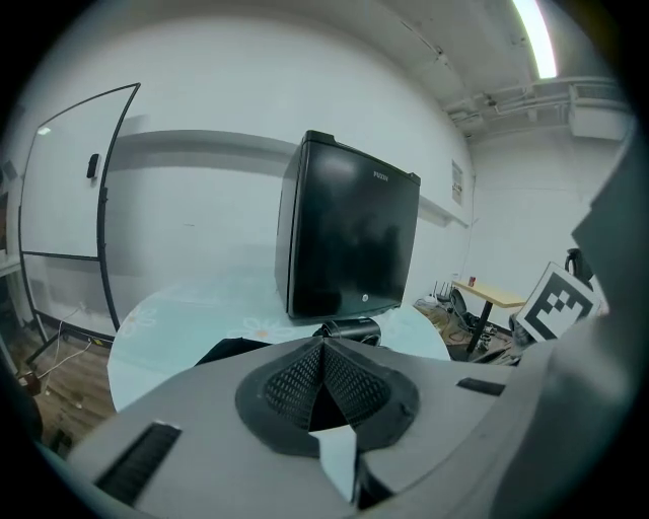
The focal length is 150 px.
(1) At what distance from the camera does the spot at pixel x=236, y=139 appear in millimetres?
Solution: 623 millimetres or so.
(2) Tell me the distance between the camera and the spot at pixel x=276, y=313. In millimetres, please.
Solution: The depth is 422 millimetres.
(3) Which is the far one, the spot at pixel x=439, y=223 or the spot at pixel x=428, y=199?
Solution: The spot at pixel x=439, y=223 is farther.
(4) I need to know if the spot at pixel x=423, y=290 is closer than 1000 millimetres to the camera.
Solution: no
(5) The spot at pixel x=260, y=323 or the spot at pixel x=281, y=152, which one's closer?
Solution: The spot at pixel x=260, y=323 is nearer the lens.
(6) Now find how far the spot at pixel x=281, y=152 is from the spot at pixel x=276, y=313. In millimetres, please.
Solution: About 888 millimetres apart.
